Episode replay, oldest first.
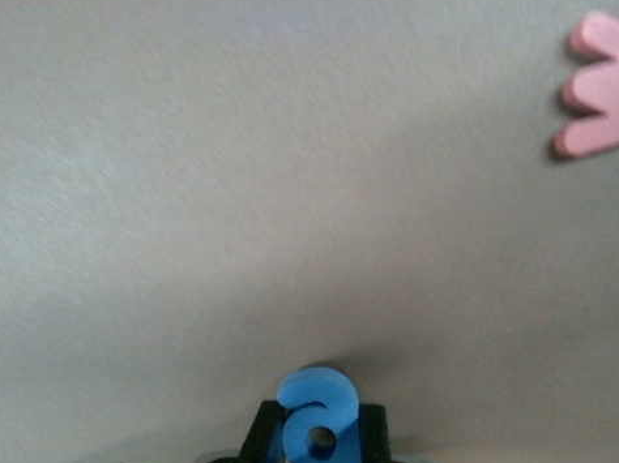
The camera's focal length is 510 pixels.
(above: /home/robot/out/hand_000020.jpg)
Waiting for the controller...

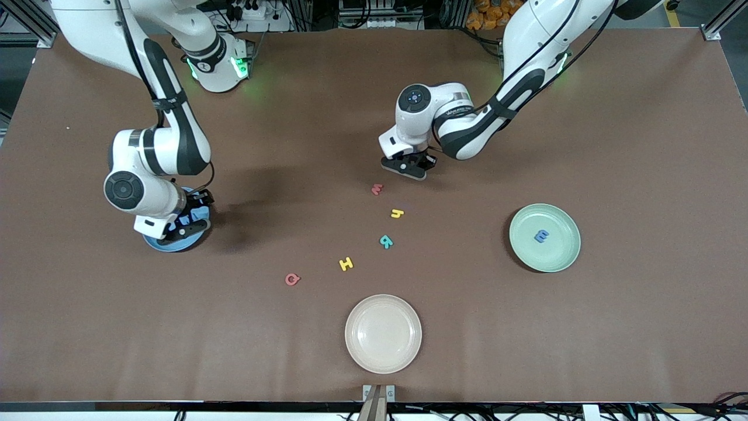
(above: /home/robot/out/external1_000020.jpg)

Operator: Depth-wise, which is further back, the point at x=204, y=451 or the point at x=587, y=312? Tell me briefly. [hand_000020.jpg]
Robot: The point at x=204, y=451, it's more distant.
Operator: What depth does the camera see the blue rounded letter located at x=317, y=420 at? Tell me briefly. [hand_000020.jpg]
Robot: 147 mm, roughly.
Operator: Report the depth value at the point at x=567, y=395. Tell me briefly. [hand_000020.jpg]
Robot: 146 mm.
